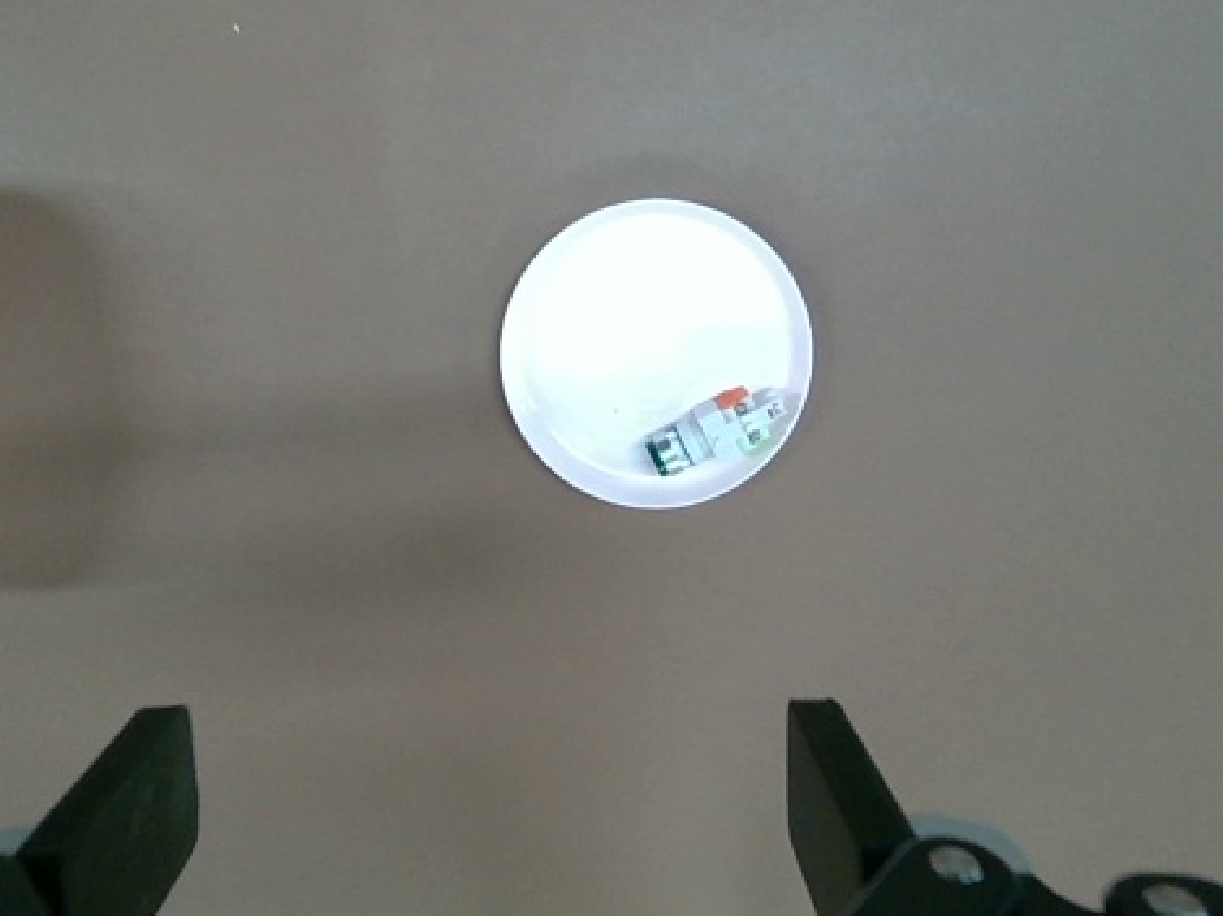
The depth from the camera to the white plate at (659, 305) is 60.6 cm.
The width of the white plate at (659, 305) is 18.5 cm.
